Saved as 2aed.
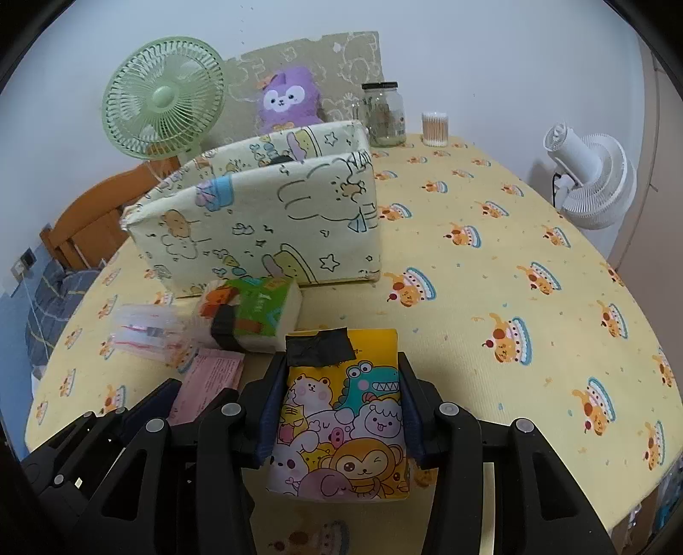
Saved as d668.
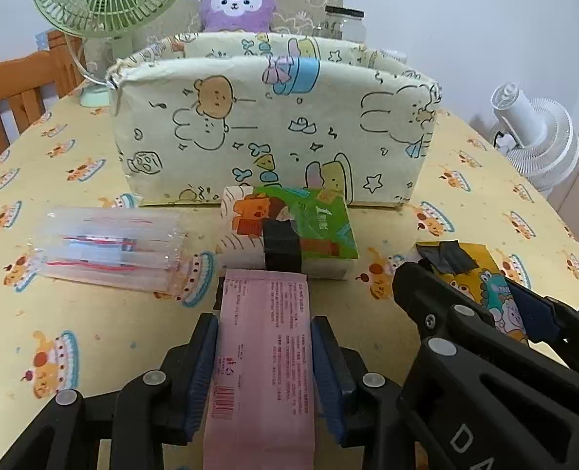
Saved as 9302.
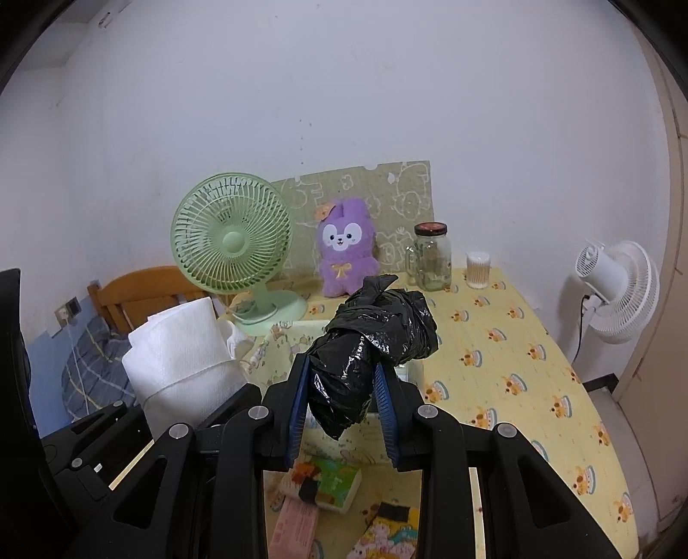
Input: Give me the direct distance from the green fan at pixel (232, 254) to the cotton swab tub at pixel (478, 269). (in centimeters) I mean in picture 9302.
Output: Around 48.9 centimetres.
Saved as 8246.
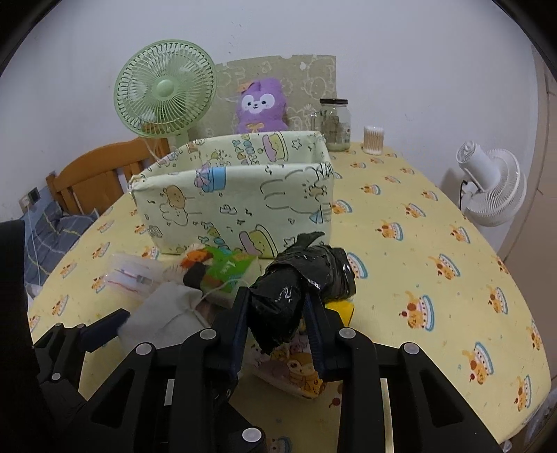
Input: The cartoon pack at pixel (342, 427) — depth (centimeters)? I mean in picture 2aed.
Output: It's roughly 8.6 centimetres from the lens.
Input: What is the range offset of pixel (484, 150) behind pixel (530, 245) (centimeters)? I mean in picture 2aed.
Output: 34.7 centimetres.
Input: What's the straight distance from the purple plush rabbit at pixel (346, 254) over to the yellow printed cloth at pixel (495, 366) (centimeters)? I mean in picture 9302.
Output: Looks like 37.2 centimetres.
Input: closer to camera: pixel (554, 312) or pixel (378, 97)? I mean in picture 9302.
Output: pixel (378, 97)
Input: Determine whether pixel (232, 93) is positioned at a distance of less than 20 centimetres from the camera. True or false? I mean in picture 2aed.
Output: False.
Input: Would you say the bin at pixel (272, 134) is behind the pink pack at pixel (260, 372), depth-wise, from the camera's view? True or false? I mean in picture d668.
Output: True.
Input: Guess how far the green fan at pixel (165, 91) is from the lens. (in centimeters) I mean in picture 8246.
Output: Its depth is about 28.7 centimetres.
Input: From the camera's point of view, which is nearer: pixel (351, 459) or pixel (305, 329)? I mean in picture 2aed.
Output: Pixel (351, 459) is closer.
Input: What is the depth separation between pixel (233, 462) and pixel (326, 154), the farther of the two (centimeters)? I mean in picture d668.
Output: Roughly 9.6 centimetres farther from the camera.
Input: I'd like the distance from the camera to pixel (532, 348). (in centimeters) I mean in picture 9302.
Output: About 34.1 centimetres.
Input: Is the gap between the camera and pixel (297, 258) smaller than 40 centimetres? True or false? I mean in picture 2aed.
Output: True.
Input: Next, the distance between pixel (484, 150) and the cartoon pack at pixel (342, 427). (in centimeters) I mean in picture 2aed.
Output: roughly 73.8 centimetres
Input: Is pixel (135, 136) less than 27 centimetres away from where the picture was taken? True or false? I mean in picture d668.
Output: True.
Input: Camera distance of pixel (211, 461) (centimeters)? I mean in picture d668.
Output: I'd say 7.8 centimetres.
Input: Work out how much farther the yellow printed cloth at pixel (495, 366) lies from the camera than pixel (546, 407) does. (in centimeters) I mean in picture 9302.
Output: Around 9.1 centimetres, I think.
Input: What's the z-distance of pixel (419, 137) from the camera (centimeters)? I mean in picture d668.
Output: About 17.0 centimetres from the camera.
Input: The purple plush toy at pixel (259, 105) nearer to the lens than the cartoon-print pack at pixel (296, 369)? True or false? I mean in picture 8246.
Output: False.
